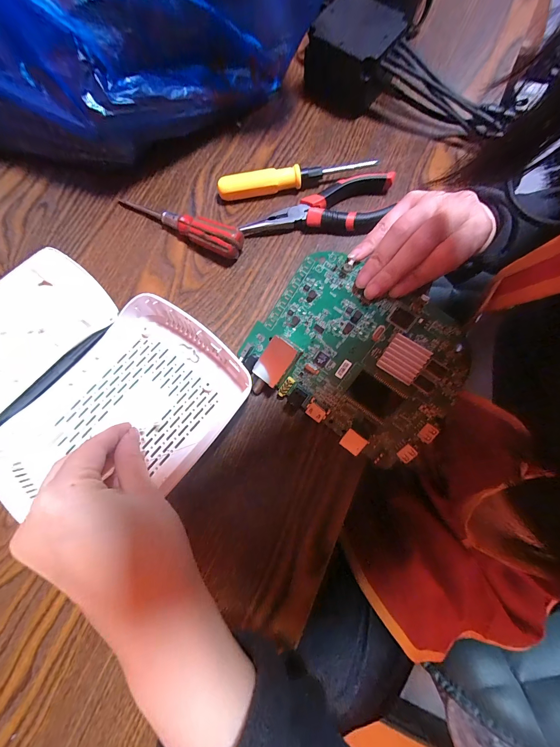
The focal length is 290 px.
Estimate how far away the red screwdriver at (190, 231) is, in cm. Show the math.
Opposite edges: (121, 199), (239, 256)
Real span across the line of sight ≈ 12.5 cm
Span in pixels = √((239 − 121)² + (256 − 199)²) = 131 px
Depth = focal length × real span / span in pixels = 290 × 12.5 / 131 = 27.7 cm
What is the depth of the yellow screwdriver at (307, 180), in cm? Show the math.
Opposite edges: (217, 190), (377, 164)
Real span across the line of sight ≈ 16.1 cm
Span in pixels = √((377 − 217)² + (190 − 164)²) = 162 px
Depth = focal length × real span / span in pixels = 290 × 16.1 / 162 = 28.8 cm
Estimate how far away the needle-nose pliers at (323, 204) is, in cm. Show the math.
Opposite edges: (238, 229), (387, 192)
Real span across the line of sight ≈ 14.8 cm
Span in pixels = √((387 − 238)² + (229 − 192)²) = 154 px
Depth = focal length × real span / span in pixels = 290 × 14.8 / 154 = 27.9 cm
